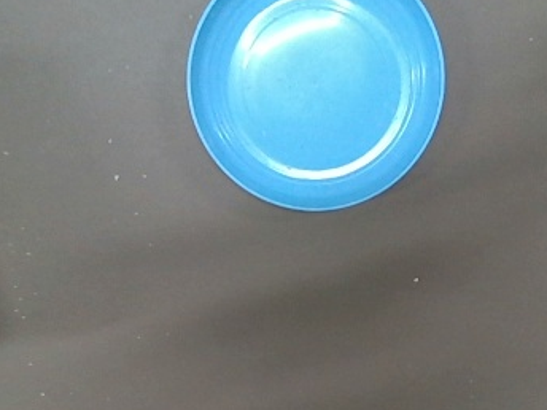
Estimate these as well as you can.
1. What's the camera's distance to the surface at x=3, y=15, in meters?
0.495 m, roughly.
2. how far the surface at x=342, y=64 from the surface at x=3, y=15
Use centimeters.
It's about 26.5 cm.
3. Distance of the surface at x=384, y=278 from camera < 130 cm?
yes
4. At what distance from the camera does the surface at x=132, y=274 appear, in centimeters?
Roughly 53.7 cm from the viewpoint.
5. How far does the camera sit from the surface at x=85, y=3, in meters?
0.493 m or so.
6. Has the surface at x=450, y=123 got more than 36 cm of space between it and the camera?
yes
